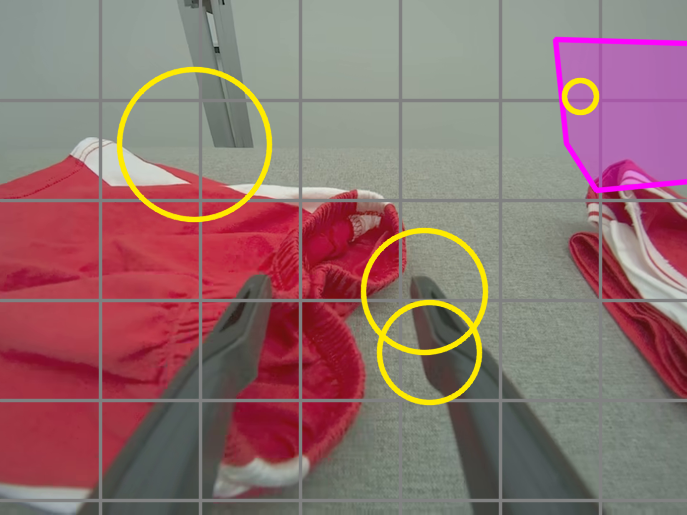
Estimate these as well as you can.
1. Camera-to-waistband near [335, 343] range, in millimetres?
151 millimetres
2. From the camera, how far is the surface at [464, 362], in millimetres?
76 millimetres
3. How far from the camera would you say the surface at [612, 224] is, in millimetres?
200 millimetres
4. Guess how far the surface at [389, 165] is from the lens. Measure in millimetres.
326 millimetres
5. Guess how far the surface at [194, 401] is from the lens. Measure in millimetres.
65 millimetres
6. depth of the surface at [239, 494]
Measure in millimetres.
124 millimetres
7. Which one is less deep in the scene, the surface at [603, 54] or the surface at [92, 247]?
The surface at [92, 247]
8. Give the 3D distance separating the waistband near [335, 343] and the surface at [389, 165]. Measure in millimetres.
217 millimetres
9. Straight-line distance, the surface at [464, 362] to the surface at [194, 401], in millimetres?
55 millimetres
